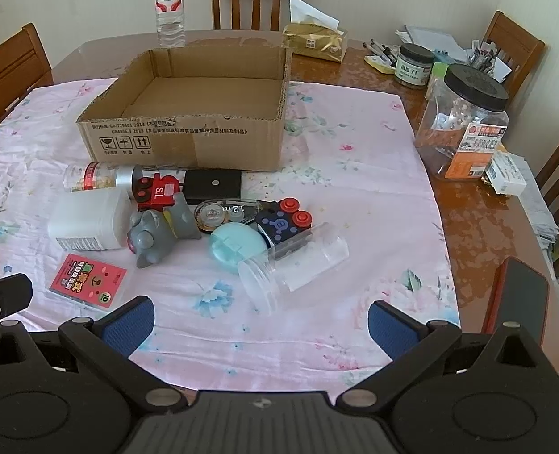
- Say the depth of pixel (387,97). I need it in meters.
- The camera is 0.548 m from pixel (387,97).
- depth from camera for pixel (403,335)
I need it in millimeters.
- Pixel (403,335) sits about 104 mm away.
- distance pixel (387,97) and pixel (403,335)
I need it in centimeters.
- Straight line: 54.2 cm.
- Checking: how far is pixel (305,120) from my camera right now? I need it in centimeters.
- Pixel (305,120) sits about 48.1 cm away.
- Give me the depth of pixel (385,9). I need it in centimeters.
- I'd say 119.4 cm.
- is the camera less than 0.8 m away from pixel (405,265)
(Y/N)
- Y.
